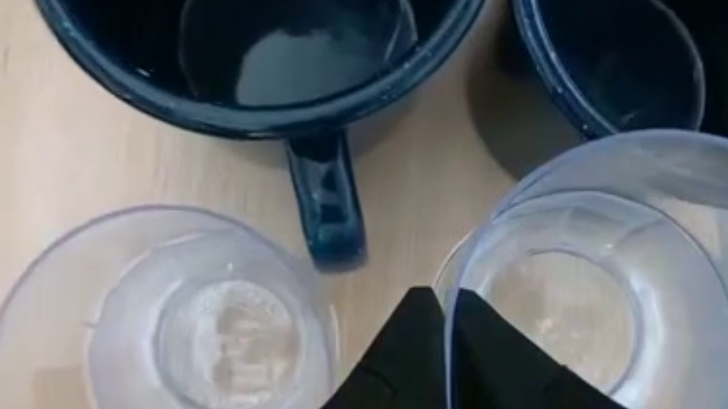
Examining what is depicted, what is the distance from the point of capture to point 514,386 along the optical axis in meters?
0.070

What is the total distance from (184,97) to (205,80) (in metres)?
0.094

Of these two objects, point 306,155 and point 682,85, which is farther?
point 682,85

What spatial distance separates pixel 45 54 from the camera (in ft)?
1.209

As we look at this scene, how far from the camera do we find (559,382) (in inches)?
2.75

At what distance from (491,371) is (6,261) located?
0.353 meters

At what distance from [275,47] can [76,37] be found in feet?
0.320

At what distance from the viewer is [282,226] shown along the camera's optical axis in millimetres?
360

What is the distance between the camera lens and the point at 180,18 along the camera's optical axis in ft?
0.713

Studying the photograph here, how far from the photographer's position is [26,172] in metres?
0.361

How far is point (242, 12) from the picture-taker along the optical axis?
0.725ft

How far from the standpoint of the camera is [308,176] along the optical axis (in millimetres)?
148

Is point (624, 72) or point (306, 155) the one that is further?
point (624, 72)

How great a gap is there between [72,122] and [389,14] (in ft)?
0.743

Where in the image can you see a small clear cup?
[159, 334]

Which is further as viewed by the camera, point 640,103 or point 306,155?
point 640,103

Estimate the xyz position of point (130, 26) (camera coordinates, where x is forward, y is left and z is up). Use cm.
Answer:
(17.3, 6.3, 4.9)

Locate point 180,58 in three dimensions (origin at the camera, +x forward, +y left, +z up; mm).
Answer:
(218, 62, 50)
